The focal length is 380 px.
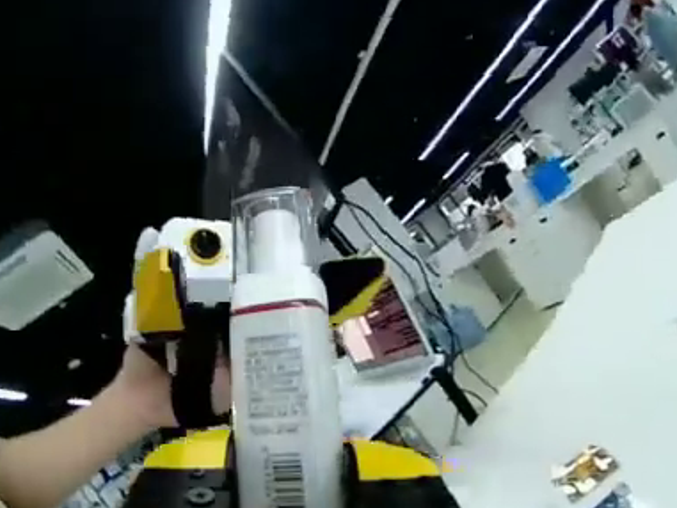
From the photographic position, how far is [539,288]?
8.922 ft

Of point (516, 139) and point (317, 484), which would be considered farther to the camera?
point (516, 139)

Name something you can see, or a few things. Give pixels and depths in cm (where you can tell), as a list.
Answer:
- white pump bottle (281,398): 9.2 cm
- table (656,398)

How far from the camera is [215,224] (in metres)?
0.245

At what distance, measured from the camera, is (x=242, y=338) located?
0.100 m

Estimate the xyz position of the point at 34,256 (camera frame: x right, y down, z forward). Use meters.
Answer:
(-1.998, -0.011, 1.877)

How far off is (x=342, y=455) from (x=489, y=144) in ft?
20.133

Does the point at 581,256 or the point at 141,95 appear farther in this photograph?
the point at 581,256

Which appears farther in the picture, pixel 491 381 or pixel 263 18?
pixel 491 381

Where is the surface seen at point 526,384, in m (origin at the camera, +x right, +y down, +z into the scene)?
(0.340, 0.224, 0.575)

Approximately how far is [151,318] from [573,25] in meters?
6.086

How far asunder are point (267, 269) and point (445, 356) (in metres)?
0.597

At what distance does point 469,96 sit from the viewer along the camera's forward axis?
447.6 cm

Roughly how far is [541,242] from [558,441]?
8.281 feet

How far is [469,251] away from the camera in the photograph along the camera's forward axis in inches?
139.99

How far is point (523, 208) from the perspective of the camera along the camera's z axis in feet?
8.841

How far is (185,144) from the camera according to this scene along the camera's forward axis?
98.89 inches

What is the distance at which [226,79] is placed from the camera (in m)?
0.599
